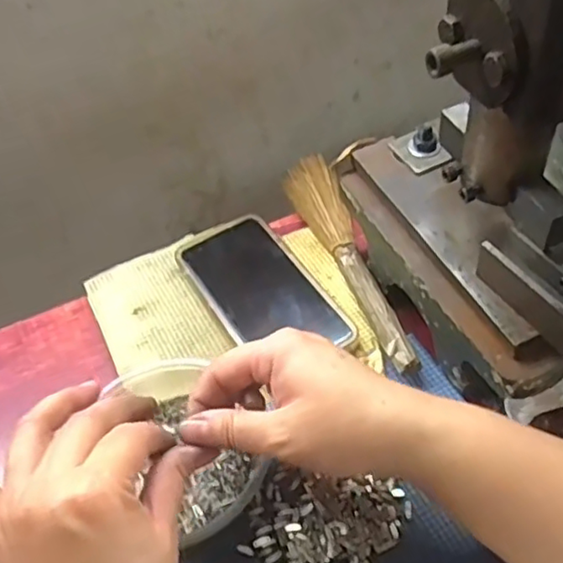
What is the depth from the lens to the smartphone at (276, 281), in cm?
47.1
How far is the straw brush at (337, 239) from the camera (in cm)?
48.9
